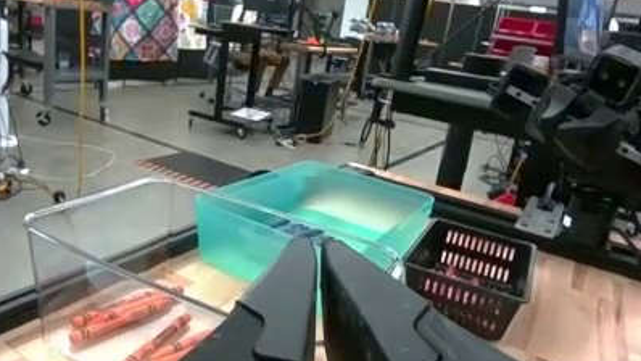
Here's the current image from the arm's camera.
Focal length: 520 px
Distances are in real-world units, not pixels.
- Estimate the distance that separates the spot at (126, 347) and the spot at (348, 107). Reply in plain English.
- approx 5.125 m
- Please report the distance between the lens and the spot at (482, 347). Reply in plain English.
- Somewhere near 0.066 m.
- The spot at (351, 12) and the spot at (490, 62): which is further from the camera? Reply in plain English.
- I'd go with the spot at (351, 12).
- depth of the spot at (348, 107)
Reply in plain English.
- Its depth is about 5.373 m.
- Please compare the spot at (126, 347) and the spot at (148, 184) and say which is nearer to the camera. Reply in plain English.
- the spot at (126, 347)
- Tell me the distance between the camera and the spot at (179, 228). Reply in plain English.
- The camera is 0.525 m from the spot at (179, 228).
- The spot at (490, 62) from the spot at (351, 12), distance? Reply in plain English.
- Roughly 4.312 m.
